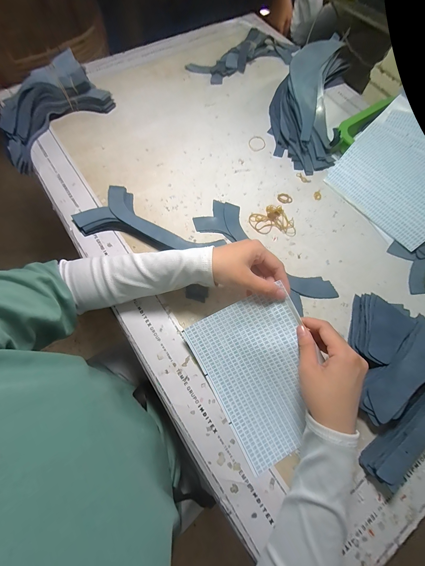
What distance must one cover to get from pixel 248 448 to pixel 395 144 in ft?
1.892

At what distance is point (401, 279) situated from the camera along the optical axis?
0.398m

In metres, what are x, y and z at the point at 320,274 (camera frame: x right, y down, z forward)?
(0.182, -0.014, 0.393)

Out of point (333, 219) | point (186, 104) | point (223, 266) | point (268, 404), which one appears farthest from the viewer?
point (186, 104)

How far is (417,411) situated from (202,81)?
0.758 metres

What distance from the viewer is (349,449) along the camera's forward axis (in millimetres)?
216

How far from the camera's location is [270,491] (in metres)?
0.281

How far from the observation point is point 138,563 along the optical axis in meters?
0.160

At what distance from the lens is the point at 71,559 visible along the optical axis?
13.5cm

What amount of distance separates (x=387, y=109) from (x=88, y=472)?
70.8 cm

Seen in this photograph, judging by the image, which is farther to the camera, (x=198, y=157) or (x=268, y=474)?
(x=198, y=157)

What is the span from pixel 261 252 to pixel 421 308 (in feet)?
1.017

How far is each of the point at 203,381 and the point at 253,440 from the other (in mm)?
96

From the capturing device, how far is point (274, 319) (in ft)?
0.990

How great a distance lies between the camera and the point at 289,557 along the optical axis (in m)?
0.218

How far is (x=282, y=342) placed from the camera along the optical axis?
0.300m

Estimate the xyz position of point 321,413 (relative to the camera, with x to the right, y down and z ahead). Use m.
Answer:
(0.107, 0.129, 0.230)

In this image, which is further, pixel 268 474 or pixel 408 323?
pixel 408 323

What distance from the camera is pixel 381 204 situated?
17.15 inches

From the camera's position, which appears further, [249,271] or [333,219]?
[333,219]

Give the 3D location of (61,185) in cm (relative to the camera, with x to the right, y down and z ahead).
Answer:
(-27.6, -17.9, 42.6)

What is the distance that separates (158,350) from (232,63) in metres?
0.689

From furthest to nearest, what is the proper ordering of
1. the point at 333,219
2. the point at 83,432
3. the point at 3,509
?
the point at 333,219 → the point at 83,432 → the point at 3,509
